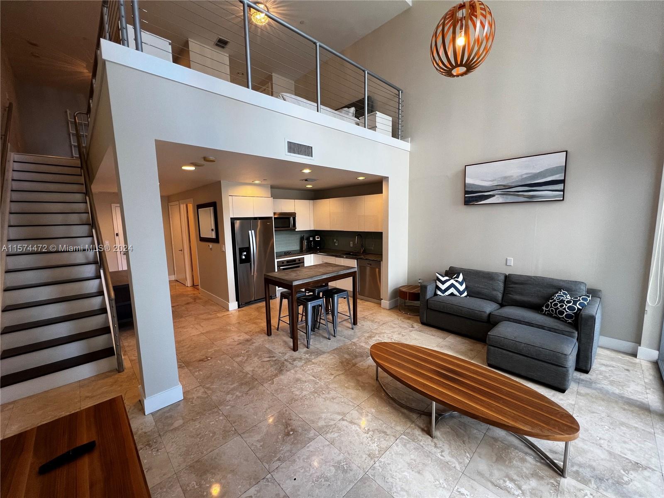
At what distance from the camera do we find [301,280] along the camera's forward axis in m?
3.29

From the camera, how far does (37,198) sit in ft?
13.6

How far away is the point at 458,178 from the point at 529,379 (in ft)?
9.70

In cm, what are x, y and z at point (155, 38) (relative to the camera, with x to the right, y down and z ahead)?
(-166, -197, 245)

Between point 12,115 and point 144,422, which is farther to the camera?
point 12,115

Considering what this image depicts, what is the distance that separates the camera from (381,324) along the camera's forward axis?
4.14 m

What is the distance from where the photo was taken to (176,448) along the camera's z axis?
77.6 inches

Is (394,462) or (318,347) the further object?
(318,347)

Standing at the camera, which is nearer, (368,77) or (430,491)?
(430,491)

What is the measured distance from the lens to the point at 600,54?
119 inches

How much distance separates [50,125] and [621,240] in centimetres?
1130

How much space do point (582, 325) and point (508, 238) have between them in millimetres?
1476

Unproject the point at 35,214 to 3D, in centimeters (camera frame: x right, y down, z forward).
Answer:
(-445, -51, 392)

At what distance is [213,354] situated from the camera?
3.34 metres

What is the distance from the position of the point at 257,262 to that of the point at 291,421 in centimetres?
339

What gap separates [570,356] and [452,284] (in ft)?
5.35

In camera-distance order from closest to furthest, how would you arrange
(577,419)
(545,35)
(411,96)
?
(577,419) < (545,35) < (411,96)

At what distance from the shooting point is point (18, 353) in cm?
271

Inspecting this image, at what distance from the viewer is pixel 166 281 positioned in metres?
2.33

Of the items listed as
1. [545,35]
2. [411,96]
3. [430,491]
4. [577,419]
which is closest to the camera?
[430,491]

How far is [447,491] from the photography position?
162 centimetres

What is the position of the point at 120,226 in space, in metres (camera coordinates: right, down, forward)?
(-5.09, -0.53, 6.27)

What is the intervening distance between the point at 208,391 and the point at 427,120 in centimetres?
506
